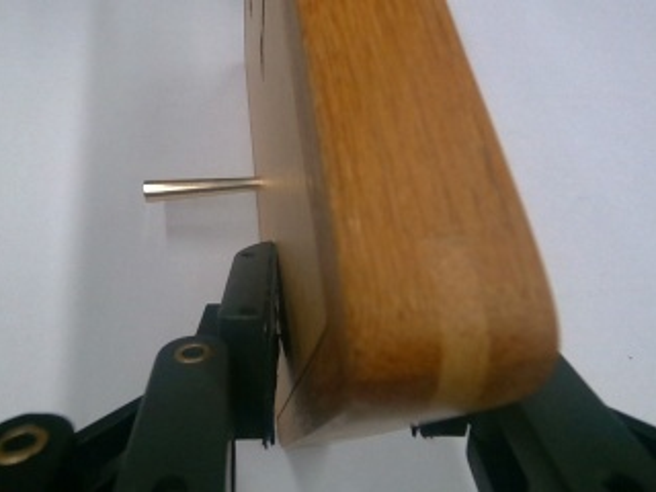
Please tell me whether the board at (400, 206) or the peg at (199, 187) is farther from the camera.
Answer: The peg
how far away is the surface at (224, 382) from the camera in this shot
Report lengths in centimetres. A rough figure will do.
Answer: Approximately 6 cm
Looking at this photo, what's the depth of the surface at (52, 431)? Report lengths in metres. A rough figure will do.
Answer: Approximately 0.06 m
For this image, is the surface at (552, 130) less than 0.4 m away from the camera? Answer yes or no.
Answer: Yes
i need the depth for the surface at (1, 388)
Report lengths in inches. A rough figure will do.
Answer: Approximately 5 in
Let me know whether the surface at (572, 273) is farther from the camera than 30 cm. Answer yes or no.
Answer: No
